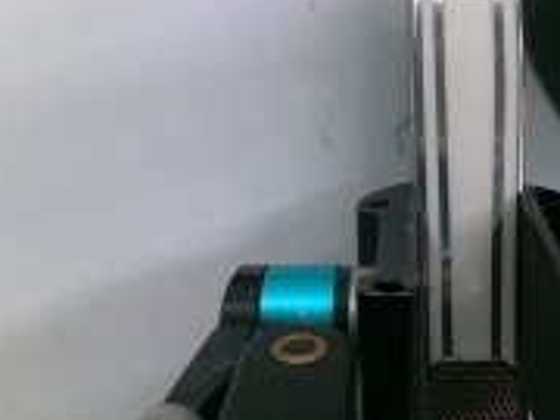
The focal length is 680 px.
* **deeper object, the surface at 178,284 vs the flat white key fob at pixel 465,132:** The surface at 178,284.
* **est. distance the flat white key fob at pixel 465,132 to the surface at 496,406:** 1.4 inches.
* **camera range to the surface at 14,88:** 5.0 inches.
* **true distance the surface at 483,122 to the surface at 334,154:** 1.6 inches.
* **depth at the surface at 334,154:** 4.8 inches.
* **camera range gap the surface at 107,163 over the surface at 496,406:** 1.5 inches.
